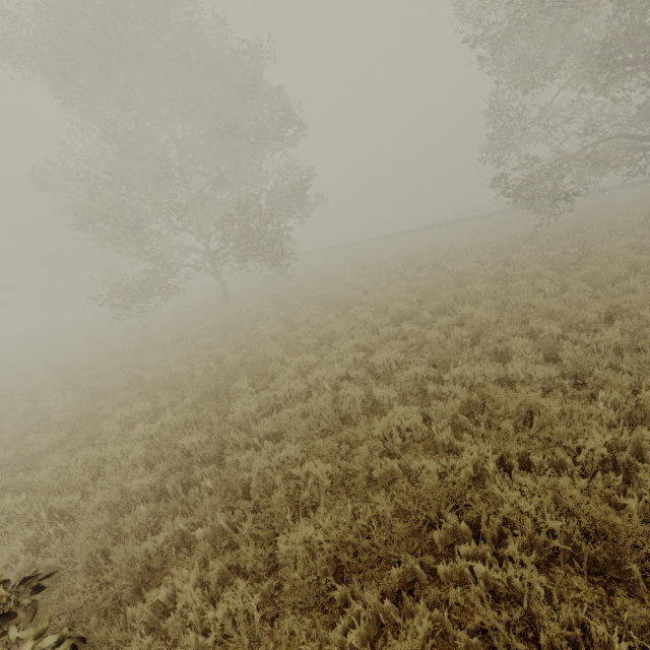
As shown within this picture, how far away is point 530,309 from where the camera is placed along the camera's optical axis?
8898 mm

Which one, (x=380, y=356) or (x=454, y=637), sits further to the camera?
(x=380, y=356)

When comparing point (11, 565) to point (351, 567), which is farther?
point (11, 565)

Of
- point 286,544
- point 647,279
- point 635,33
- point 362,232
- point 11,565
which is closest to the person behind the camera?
point 286,544

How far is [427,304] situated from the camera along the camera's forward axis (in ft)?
36.5

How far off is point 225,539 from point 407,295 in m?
10.2

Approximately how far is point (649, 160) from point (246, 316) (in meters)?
21.4

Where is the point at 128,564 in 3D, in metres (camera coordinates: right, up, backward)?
(-2.50, -3.05, -4.14)

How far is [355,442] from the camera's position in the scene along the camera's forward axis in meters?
5.45

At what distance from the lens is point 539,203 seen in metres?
15.2

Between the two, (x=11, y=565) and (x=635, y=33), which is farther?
(x=635, y=33)

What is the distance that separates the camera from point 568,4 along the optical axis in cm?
945

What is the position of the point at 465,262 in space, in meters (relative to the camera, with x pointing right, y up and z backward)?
(6.22, 2.76, -14.37)

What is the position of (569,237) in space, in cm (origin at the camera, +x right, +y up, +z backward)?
(1088, 391, -1448)

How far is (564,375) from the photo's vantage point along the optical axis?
19.6ft

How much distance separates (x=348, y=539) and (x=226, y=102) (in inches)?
769

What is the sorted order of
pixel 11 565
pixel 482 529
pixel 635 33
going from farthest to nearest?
pixel 635 33 → pixel 11 565 → pixel 482 529

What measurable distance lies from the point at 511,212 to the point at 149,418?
30.7m

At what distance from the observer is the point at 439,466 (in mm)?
4344

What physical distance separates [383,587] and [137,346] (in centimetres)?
1521

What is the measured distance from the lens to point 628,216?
15.7 m

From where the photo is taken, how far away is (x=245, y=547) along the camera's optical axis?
3.92 m

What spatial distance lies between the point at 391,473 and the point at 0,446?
31.3ft
